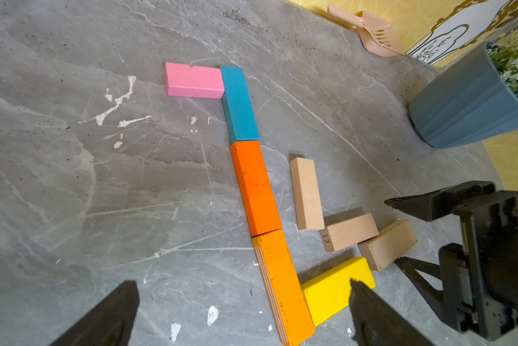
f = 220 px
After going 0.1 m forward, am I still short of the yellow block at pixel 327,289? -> No.
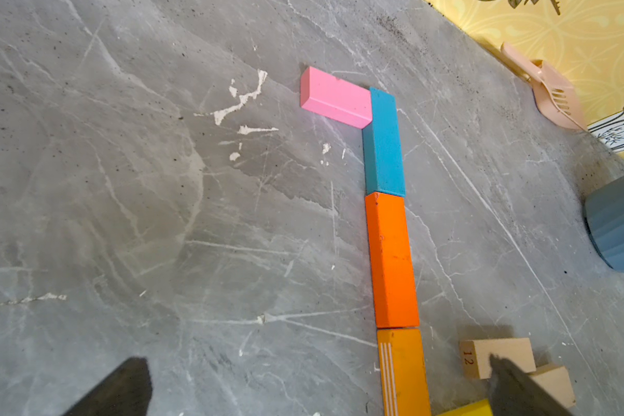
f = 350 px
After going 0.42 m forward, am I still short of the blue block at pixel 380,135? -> No.
